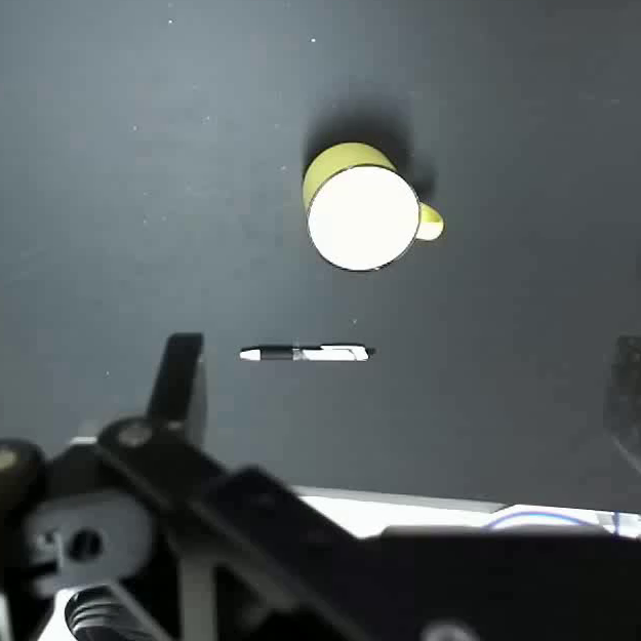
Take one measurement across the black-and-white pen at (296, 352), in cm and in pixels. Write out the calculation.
Actual size ≈ 14.0 cm
Edge pixels: (238, 352), (373, 352)
Size in the image = 373 - 238 = 135 px
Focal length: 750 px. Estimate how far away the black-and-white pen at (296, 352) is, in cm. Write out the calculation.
Distance from the camera = focal length · actual size / size in the image = 750 · 14.0 / 135 = 77.8 cm
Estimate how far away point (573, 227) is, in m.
0.738
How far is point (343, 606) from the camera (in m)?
0.073
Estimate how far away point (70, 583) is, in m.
0.115
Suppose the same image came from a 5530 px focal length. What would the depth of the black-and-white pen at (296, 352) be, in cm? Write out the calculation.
Distance from the camera = focal length · actual size / size in the image = 5530 · 14.0 / 135 = 573.5 cm
